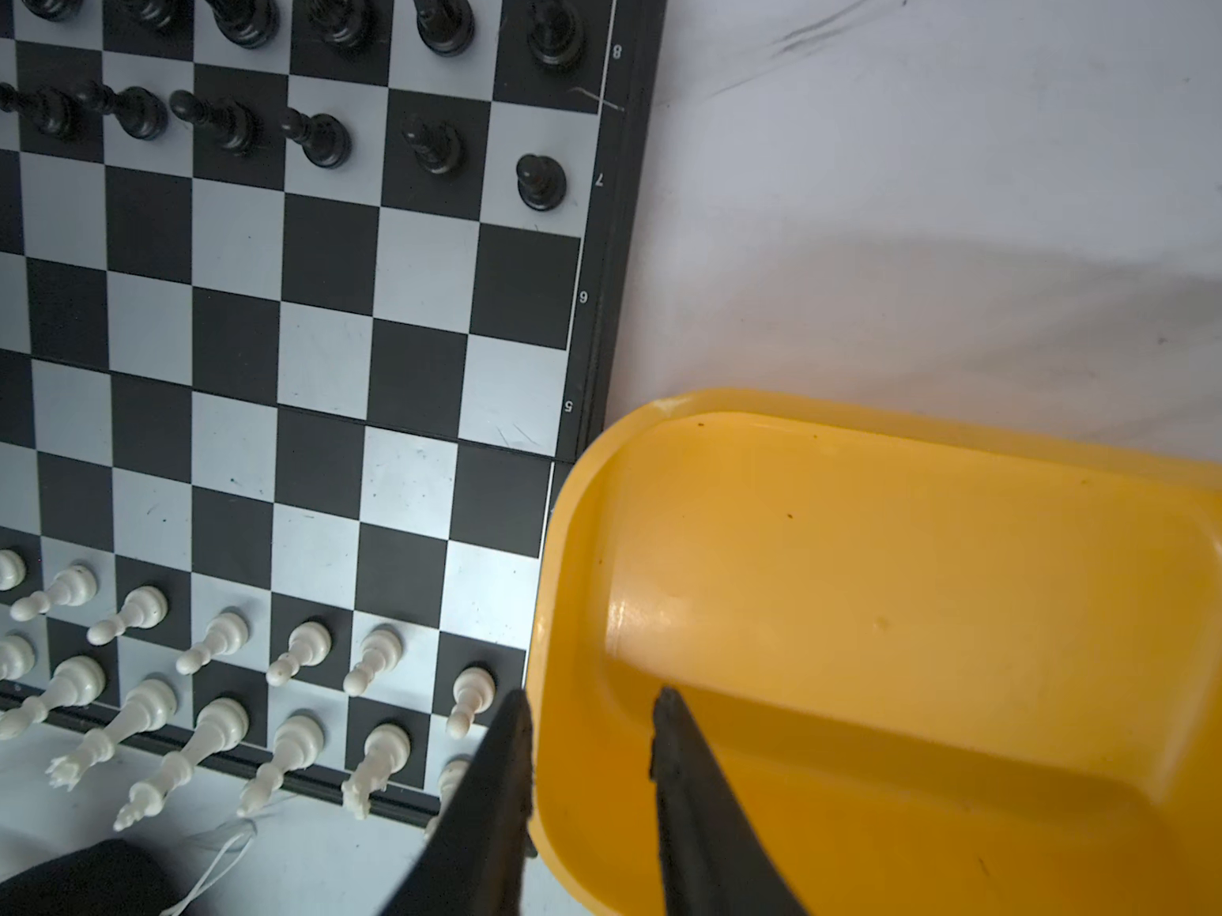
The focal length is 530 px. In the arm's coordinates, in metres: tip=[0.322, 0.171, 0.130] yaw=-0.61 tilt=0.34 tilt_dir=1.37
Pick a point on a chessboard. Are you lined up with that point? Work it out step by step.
Chessboard: pixel (240, 380)
Spot straight below the gripper: (622, 509)
Gap right in the image ≈ -0.143 m
Gap up in the image ≈ 0.047 m
Image right, in the arm's axes = (cos(yaw), sin(yaw)) = (cos(-0.61), sin(-0.61)) = (0.820, -0.573)
Image up, in the arm's axes = (-sin(yaw), cos(yaw)) = (0.573, 0.820)
Move = gap right × image right + gap up × image up = -0.143 × (0.820, -0.573) + 0.047 × (0.573, 0.820) = (-0.090, 0.120) m
Target = tip + move = (0.322, 0.171) + (-0.090, 0.120) = (0.232, 0.291) m
Length of the move = √((-0.090)² + 0.120²) = 0.150 m
Lined up (within 0.02 m)? 0.150 ≥ 0.02, so no
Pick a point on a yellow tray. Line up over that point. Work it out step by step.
Yellow tray: pixel (1010, 654)
Spot straight below the gripper: (622, 509)
Gap right in the image ≈ 0.145 m
Gap up in the image ≈ -0.047 m
Image right, in the arm's axes = (cos(yaw), sin(yaw)) = (cos(-0.61), sin(-0.61)) = (0.820, -0.573)
Image up, in the arm's axes = (-sin(yaw), cos(yaw)) = (0.573, 0.820)
Move = gap right × image right + gap up × image up = 0.145 × (0.820, -0.573) + (-0.047) × (0.573, 0.820) = (0.092, -0.122) m
Target = tip + move = (0.322, 0.171) + (0.092, -0.122) = (0.414, 0.049) m
Length of the move = √(0.092² + (-0.122)²) = 0.153 m
Lined up already (within 0.02 m)? 0.153 ≥ 0.02, so no
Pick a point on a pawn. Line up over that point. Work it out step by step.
Pawn: pixel (145, 608)
Spot straight below the gripper: (622, 509)
Gap right in the image ≈ -0.191 m
Gap up in the image ≈ -0.041 m
Image right, in the arm's axes = (cos(yaw), sin(yaw)) = (cos(-0.61), sin(-0.61)) = (0.820, -0.573)
Image up, in the arm's axes = (-sin(yaw), cos(yaw)) = (0.573, 0.820)
Move = gap right × image right + gap up × image up = -0.191 × (0.820, -0.573) + (-0.041) × (0.573, 0.820) = (-0.180, 0.076) m
Target = tip + move = (0.322, 0.171) + (-0.180, 0.076) = (0.142, 0.247) m
Length of the move = √((-0.180)² + 0.076²) = 0.195 m
Lined up already (within 0.02 m)? 0.195 ≥ 0.02, so no
